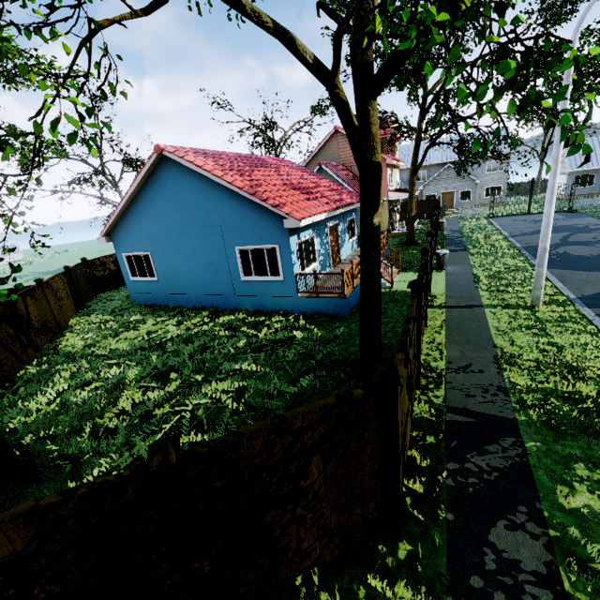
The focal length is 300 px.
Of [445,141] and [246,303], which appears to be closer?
[246,303]

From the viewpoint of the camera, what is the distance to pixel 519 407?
6.15m

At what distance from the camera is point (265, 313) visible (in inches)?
488

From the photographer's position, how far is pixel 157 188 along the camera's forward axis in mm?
12766

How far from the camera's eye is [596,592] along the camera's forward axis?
3.31m

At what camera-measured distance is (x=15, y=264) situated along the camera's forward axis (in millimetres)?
45344

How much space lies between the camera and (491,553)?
3902mm

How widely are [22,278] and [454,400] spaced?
40.6 m

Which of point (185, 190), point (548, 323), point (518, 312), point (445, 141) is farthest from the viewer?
point (445, 141)

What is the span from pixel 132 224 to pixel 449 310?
14.3m

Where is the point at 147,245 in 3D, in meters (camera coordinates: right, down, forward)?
(-7.22, -2.60, 14.21)

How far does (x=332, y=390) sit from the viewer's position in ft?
23.8

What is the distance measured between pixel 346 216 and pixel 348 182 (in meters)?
6.27

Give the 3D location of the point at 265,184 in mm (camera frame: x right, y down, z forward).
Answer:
(-1402, -4743, 12289)

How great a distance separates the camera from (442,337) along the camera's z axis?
9219mm

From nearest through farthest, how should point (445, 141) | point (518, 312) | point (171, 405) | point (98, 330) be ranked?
point (171, 405) → point (518, 312) → point (98, 330) → point (445, 141)

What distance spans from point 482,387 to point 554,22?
2301 cm

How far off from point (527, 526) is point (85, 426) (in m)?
8.79

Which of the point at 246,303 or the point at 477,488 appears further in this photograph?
the point at 246,303

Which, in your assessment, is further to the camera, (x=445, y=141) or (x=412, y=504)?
(x=445, y=141)

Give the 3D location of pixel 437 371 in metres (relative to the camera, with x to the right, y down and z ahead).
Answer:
(3.48, 1.82, 7.60)

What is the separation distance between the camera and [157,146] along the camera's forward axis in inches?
456

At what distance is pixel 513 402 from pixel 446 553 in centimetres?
364
